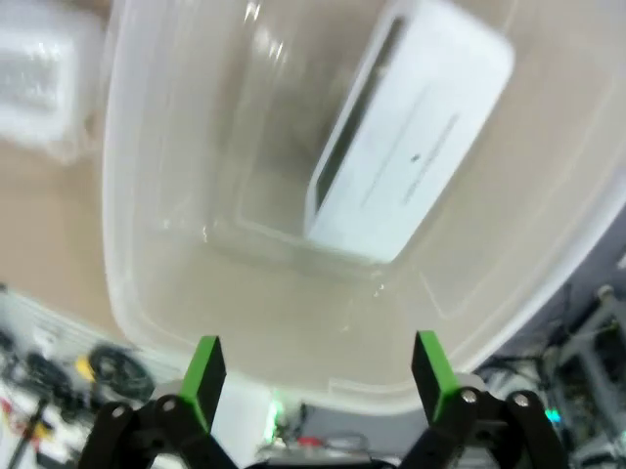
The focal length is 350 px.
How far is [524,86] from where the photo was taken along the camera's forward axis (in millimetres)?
182

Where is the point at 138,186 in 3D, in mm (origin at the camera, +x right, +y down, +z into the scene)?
(-80, -25, 149)

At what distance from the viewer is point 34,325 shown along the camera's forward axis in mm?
624

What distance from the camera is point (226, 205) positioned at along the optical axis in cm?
25.4

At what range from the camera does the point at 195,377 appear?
0.355 feet

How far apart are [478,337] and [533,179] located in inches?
3.84

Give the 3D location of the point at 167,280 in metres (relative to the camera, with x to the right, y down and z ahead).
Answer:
(-0.095, 0.026, 0.218)

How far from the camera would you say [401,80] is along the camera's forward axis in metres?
0.130

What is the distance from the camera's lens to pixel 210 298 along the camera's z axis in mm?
239

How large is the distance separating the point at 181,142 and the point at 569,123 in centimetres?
21.8

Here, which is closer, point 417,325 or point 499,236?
point 499,236

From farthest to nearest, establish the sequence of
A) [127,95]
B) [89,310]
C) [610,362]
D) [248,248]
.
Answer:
[610,362], [89,310], [248,248], [127,95]

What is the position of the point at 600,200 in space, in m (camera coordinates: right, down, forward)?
(0.135, -0.019, 0.129)

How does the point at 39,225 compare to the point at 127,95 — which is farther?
the point at 39,225

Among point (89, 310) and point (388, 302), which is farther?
point (89, 310)

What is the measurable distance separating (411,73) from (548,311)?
6.149ft

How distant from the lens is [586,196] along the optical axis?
13.7cm

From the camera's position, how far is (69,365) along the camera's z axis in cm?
70.2

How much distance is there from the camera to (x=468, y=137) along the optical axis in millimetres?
143

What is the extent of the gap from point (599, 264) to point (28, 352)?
2.248 meters

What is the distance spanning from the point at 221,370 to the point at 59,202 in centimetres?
24.4

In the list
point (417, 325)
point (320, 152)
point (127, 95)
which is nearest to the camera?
point (127, 95)

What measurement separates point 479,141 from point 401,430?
2180 millimetres
